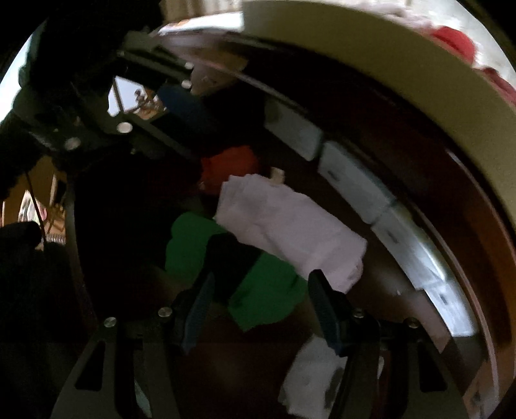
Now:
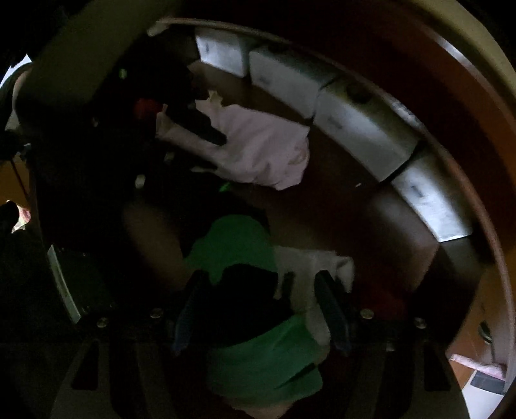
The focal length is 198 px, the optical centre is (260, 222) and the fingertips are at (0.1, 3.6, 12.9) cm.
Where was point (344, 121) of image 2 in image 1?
[401, 239]
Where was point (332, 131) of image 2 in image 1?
[387, 242]
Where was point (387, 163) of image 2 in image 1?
[426, 278]
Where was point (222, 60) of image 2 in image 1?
[289, 135]
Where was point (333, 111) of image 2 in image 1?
[393, 227]
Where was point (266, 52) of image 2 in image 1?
[344, 150]
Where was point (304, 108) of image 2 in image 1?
[367, 214]
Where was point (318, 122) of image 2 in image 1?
[377, 230]
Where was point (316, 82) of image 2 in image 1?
[385, 198]
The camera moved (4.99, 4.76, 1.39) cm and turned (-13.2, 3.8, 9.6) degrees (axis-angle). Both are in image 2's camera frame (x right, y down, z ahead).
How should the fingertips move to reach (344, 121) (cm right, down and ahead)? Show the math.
Match in image 1: (401, 239)
Lens distortion: too large to triangulate
Estimated depth ~ 15.2 cm
Right of the camera ~ 7.7 cm
Down from the camera ~ -9.1 cm
From the fingertips = (right, down, depth) - fingertips = (7.7, -9.1, 15.2) - (0.1, 3.6, 12.9) = (7.6, -12.7, 2.3) cm
If I closed now, would that point be between the fingertips? no
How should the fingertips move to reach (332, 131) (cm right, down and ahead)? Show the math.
Match in image 1: (387, 242)
Lens distortion: too large to triangulate
Estimated depth ~ 17.7 cm
Right of the camera ~ 7.3 cm
Down from the camera ~ -9.2 cm
From the fingertips = (right, down, depth) - fingertips = (7.3, -9.2, 17.7) - (0.1, 3.6, 12.9) = (7.2, -12.8, 4.8) cm
If I closed now, would that point be between the fingertips? no
